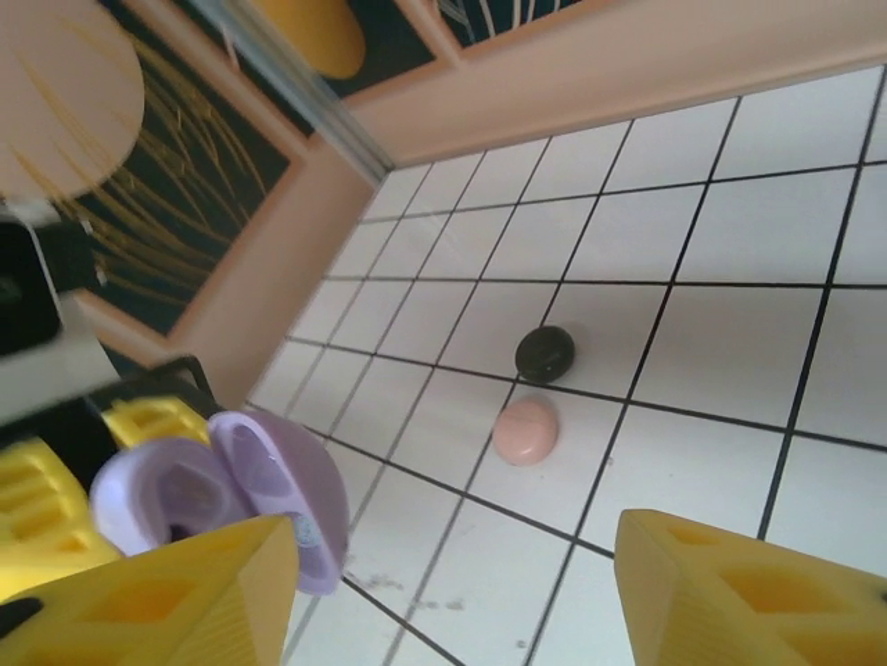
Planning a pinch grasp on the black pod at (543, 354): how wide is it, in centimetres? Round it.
approx. 5 centimetres
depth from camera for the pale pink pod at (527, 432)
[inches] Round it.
approx. 15 inches
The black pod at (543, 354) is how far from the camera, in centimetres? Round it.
approx. 42 centimetres
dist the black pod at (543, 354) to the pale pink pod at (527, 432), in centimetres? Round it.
approx. 7 centimetres
